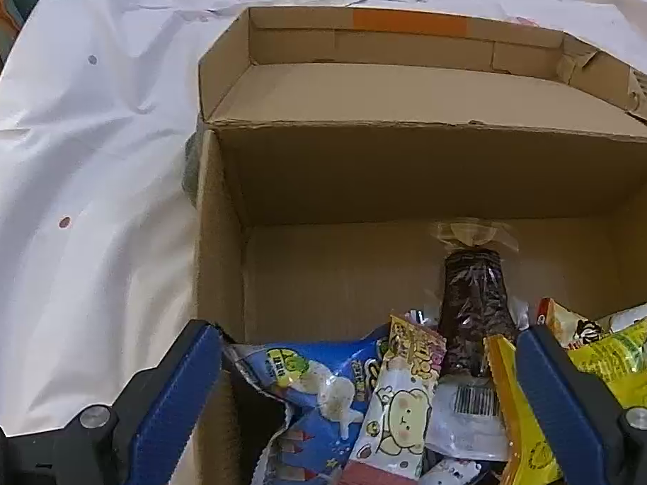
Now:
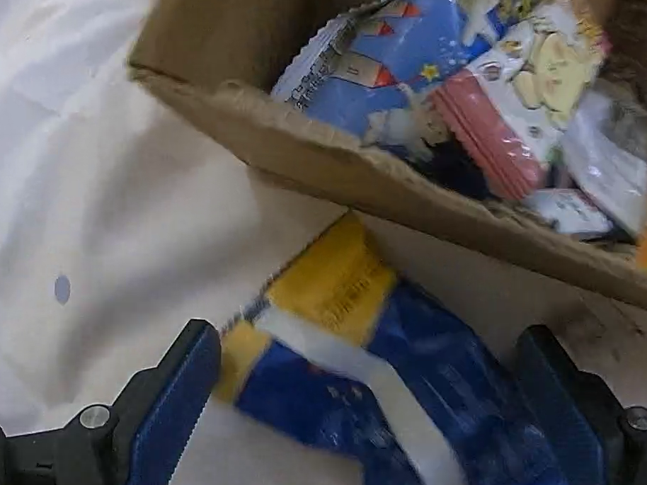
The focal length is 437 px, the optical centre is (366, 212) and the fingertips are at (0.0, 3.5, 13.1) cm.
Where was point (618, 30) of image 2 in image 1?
[450, 310]
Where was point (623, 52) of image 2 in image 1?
[457, 334]
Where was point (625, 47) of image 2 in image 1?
[457, 326]
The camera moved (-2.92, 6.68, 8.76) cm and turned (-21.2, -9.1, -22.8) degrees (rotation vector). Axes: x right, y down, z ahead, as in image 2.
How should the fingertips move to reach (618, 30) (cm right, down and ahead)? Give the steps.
Same point in image 1: (450, 310)
Lens distortion: too large to triangulate
Depth ~ 15.3 cm
Right of the camera ~ 10.8 cm
Down from the camera ~ -7.8 cm
From the fingertips = (right, down, depth) - fingertips = (10.8, -7.8, 15.3) - (0.0, 3.5, 13.1) = (10.8, -11.3, 2.2) cm
Between the fingers? no
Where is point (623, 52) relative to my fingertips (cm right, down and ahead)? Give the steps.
Same point in image 1: (457, 334)
Lens distortion: too large to triangulate
Depth ~ 14.2 cm
Right of the camera ~ 10.1 cm
Down from the camera ~ -6.3 cm
From the fingertips = (right, down, depth) - fingertips = (10.1, -6.3, 14.2) - (0.0, 3.5, 13.1) = (10.1, -9.8, 1.1) cm
Between the fingers? no
